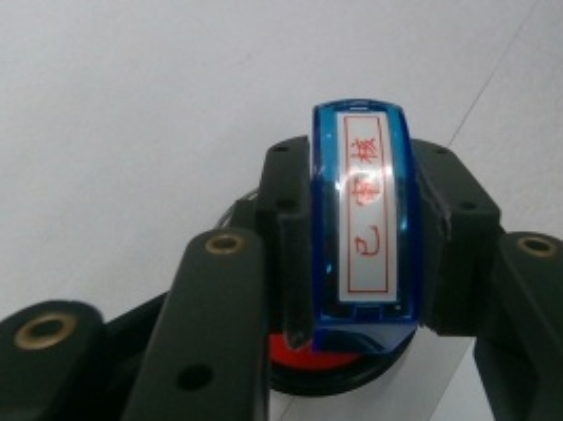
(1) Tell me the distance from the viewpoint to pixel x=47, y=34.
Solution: roughly 0.190 m
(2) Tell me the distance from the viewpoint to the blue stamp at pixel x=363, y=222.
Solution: roughly 0.095 m
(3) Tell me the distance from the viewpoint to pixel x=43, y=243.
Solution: roughly 0.154 m
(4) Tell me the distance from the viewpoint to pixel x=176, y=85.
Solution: roughly 0.181 m
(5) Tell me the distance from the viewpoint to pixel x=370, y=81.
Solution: roughly 0.182 m
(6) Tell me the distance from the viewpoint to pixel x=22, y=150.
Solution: roughly 0.168 m
